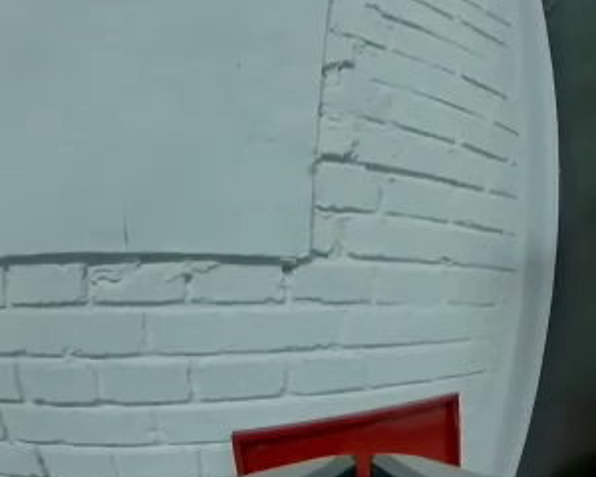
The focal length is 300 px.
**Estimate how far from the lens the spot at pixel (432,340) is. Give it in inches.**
Roughly 15.9 inches.

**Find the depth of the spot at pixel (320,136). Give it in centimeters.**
Roughly 37.8 centimeters.

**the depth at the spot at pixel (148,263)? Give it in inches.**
Roughly 13.2 inches.

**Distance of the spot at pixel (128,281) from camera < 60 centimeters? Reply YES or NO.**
YES.

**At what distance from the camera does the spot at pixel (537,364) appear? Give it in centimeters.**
Roughly 40.7 centimeters.

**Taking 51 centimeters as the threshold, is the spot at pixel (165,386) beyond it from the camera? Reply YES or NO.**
NO.

